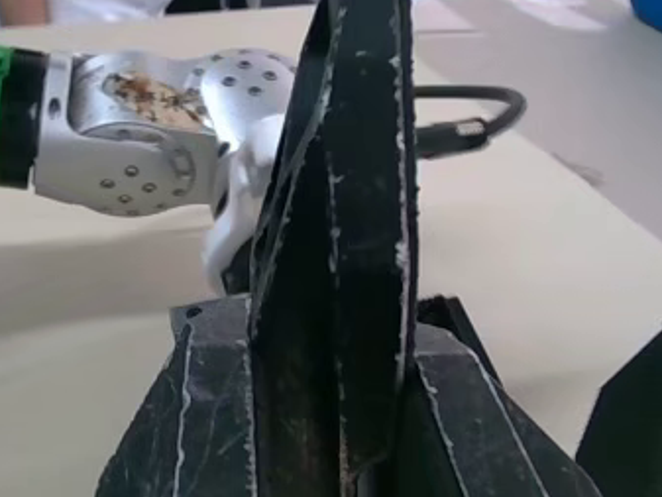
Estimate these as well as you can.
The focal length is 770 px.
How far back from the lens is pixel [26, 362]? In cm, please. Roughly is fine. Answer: 30 cm
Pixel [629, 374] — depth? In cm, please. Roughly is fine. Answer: 15 cm
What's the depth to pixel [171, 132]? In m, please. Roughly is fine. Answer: 0.28 m
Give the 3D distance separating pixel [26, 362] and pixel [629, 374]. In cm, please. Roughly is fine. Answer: 24 cm
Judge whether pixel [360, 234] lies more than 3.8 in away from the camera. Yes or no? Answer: no
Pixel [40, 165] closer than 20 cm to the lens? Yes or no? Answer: no
